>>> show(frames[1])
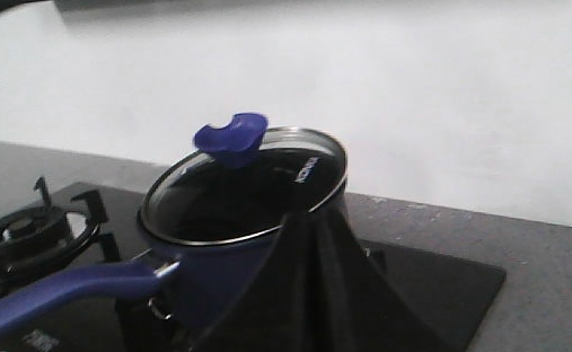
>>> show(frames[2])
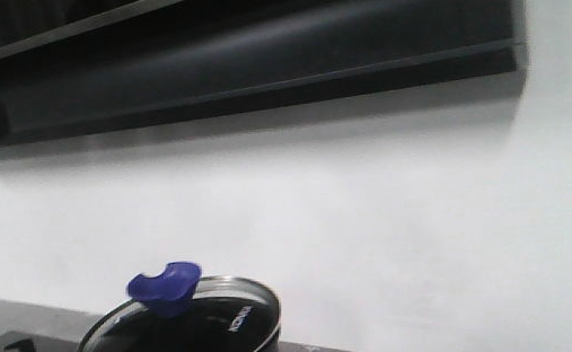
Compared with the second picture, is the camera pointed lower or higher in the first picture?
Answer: lower
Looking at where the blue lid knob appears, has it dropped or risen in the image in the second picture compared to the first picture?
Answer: dropped
